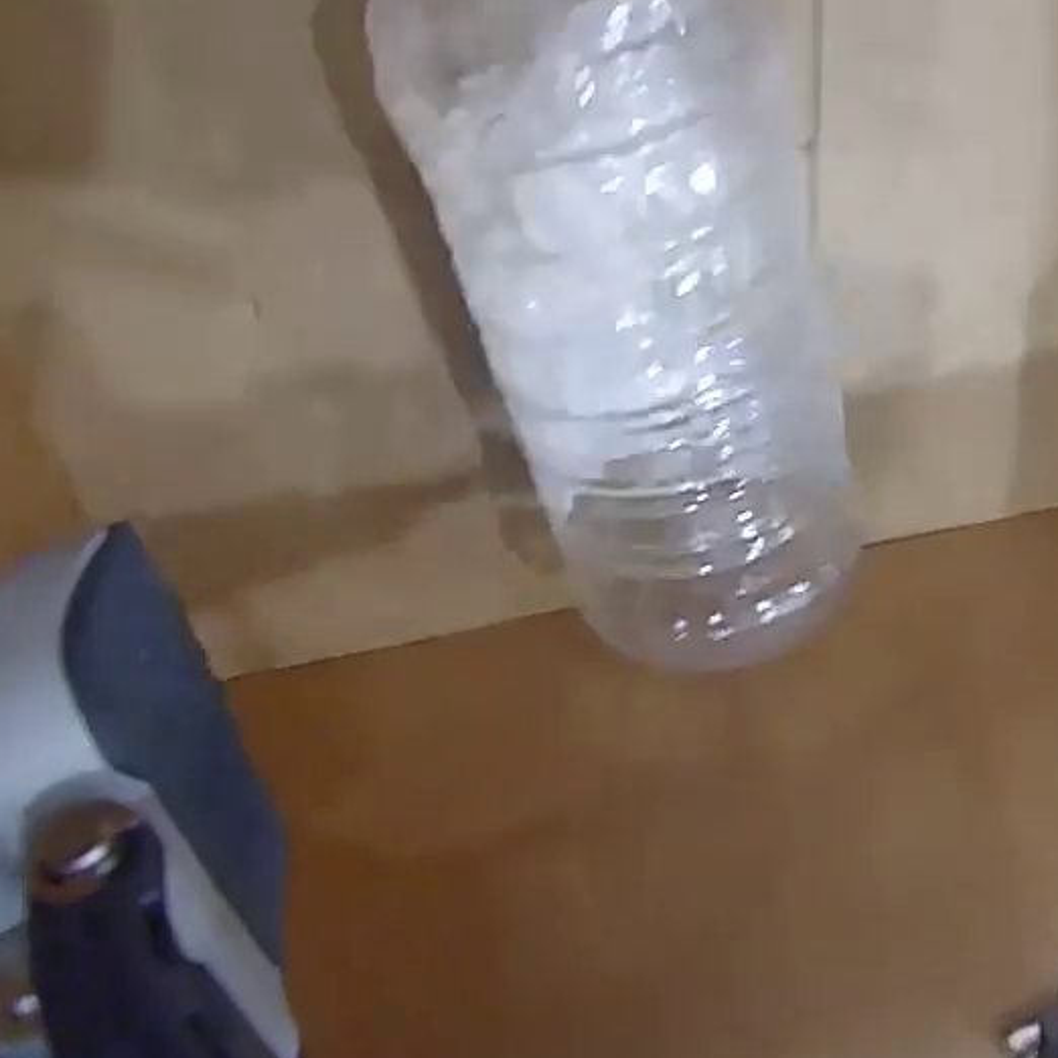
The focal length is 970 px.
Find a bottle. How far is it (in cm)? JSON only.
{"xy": [584, 102], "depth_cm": 15.8}
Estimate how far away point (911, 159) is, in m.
0.218
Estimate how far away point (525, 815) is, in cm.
20.5
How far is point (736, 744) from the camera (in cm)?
21.8
